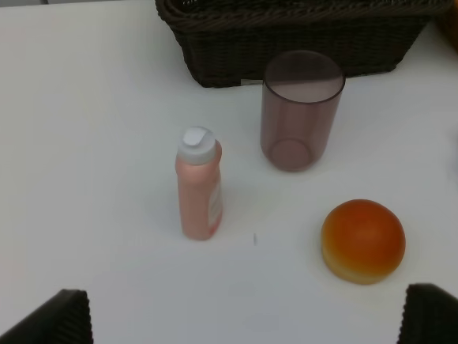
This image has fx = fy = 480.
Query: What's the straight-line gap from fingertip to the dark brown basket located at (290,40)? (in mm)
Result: 405 mm
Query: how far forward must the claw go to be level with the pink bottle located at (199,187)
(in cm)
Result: 22.2 cm
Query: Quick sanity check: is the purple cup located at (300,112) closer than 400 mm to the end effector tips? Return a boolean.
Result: true
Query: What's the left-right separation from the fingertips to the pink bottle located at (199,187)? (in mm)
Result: left by 26 mm
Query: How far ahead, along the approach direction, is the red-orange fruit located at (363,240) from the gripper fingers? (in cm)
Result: 22.1 cm
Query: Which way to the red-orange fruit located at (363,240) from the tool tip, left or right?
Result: right
